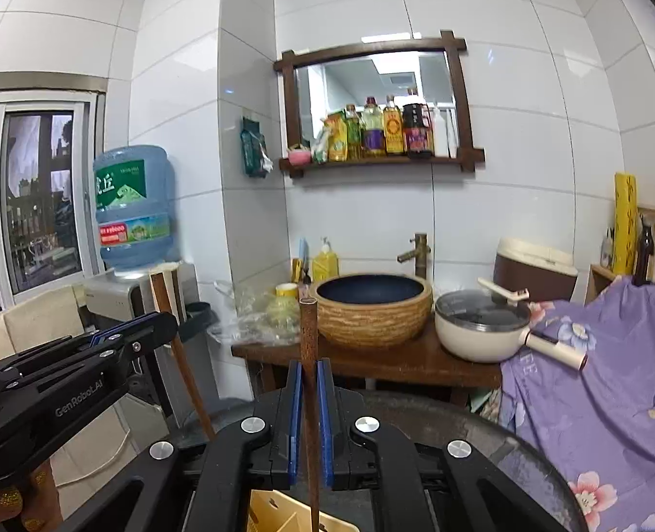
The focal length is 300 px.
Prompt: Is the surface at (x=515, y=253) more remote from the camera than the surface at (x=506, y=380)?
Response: Yep

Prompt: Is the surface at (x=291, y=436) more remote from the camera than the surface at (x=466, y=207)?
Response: Nope

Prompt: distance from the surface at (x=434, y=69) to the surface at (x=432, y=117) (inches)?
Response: About 9.8 inches

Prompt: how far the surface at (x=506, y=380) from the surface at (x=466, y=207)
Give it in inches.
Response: About 24.7 inches

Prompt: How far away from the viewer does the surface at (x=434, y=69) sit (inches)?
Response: About 35.5 inches

